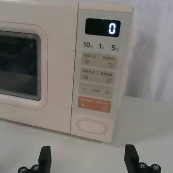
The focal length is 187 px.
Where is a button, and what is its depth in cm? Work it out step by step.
Location: (92, 125)
Endpoints: (76, 124), (107, 129)
Size in the image = sqrt((107 - 76)^2 + (129 - 124)^2) = 31 px
Real size ≈ 5.8 cm
Depth = focal length * real size / size in the image = 187 * 5.8 / 31 = 35.0 cm
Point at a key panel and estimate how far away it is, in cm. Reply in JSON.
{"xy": [97, 88], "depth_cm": 31.4}
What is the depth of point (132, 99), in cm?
57.7
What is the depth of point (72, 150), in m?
0.349
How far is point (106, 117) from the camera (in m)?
0.334
